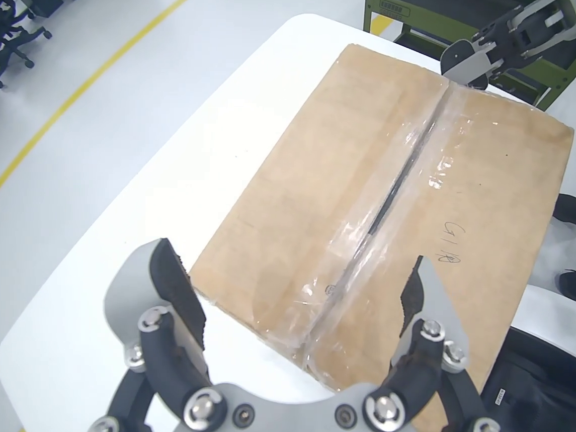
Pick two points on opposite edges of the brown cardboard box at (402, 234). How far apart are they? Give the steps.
Actual size ≈ 24.1 cm
Edge pixels: (258, 171), (524, 288)
Apparent size = √((524 − 258)² + (288 − 171)²) = 291 px
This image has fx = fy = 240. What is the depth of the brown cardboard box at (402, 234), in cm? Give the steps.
Distance = focal length × actual size ÷ apparent size = 240 × 24.1 ÷ 291 = 19.9 cm
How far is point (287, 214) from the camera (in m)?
0.22
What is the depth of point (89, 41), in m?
1.76
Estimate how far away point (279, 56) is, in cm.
48.9
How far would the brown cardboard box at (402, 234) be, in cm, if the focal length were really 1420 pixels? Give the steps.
Distance = focal length × actual size ÷ apparent size = 1420 × 24.1 ÷ 291 = 117.6 cm
